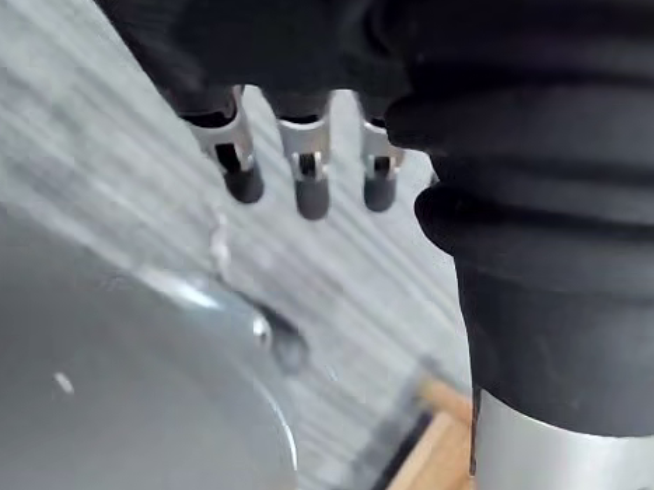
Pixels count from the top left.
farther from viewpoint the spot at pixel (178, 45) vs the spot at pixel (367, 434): The spot at pixel (367, 434).
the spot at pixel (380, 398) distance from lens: 71.7cm.
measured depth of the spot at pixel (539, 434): 6.9cm.
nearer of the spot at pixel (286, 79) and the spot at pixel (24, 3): The spot at pixel (286, 79).
